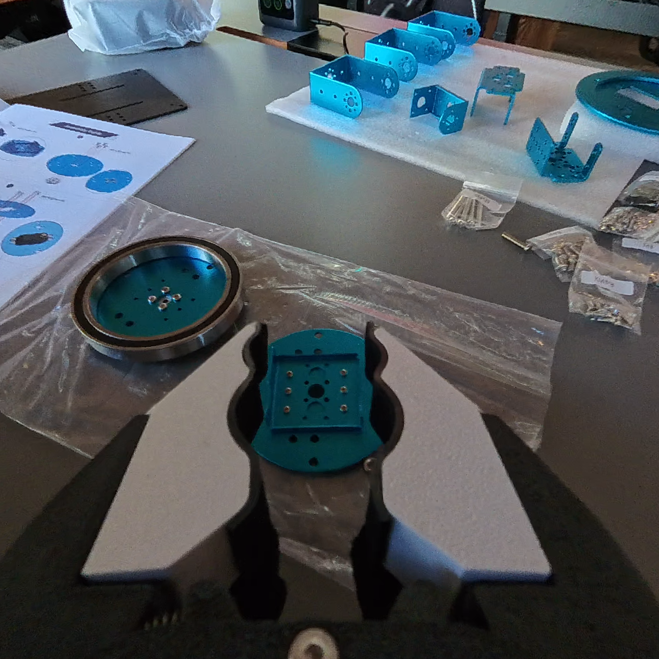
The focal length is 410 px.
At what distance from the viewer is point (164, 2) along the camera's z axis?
52.1cm

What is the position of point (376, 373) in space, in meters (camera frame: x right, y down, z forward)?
(0.012, 0.013, 0.109)

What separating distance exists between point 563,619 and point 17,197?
0.411m

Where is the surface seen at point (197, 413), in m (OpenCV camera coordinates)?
(-0.030, 0.020, 0.092)

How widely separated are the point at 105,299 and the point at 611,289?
298 mm

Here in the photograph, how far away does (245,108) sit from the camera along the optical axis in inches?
17.08

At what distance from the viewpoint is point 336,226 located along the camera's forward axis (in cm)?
29.9

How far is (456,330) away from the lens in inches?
9.11

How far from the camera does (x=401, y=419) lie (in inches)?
3.60

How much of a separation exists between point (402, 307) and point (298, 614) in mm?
165

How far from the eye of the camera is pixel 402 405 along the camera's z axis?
0.312ft

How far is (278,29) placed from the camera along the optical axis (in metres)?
0.604

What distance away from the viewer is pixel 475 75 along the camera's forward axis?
471 millimetres

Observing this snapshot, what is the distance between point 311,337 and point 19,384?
0.152 meters

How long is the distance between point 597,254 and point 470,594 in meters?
0.269

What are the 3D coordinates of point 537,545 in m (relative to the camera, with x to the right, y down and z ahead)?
(0.033, 0.035, 0.063)

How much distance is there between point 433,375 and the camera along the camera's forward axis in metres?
0.107
